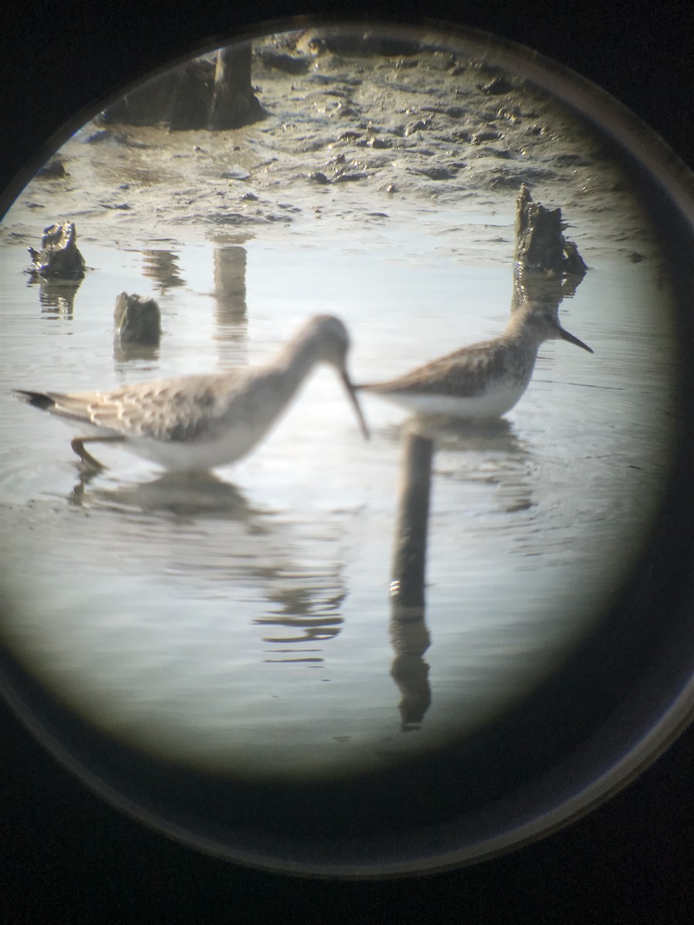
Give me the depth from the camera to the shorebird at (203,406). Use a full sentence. From the viewpoint of this photo, the shorebird at (203,406) is 60.7 centimeters away.
